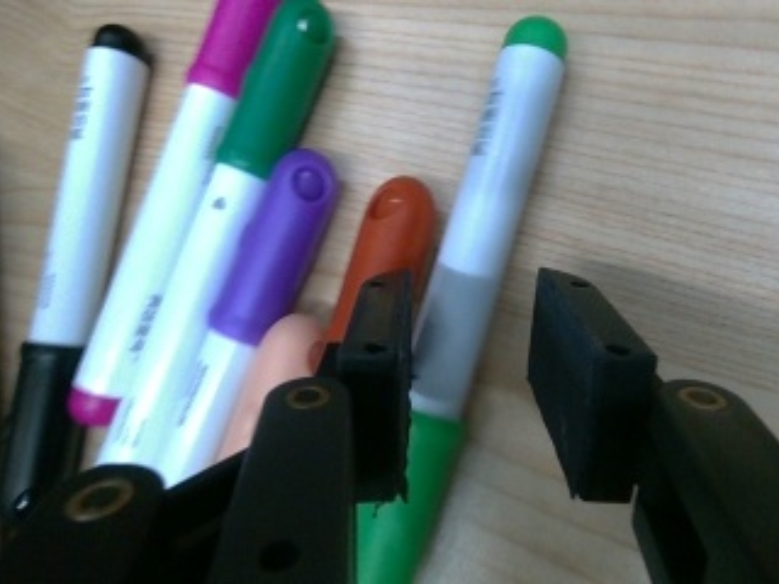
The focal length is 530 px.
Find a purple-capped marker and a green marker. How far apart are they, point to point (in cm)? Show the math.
Purple-capped marker: pixel (278, 242), depth ≈ 12.2 cm
Green marker: pixel (393, 526), depth ≈ 10.8 cm
Offset in the image plane ≈ 6.5 cm
Depth offset = 12.2 - 10.8 = 1.4 cm
Straight-line distance = √(offset in the image plane² + depth offset²) = √(6.5² + 1.4²) = 6.6 cm
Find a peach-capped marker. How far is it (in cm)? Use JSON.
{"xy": [293, 339], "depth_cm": 11.8}
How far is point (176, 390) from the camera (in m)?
0.126
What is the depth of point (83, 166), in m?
0.139
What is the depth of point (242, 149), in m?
0.126
